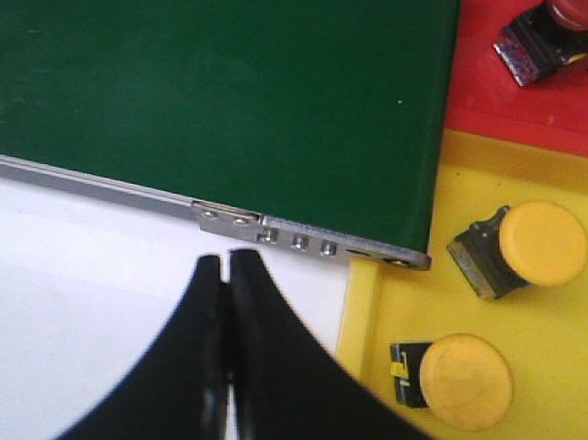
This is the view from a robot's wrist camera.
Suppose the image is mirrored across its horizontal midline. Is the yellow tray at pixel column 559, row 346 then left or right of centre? right
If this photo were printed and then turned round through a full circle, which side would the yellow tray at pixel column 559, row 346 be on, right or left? right
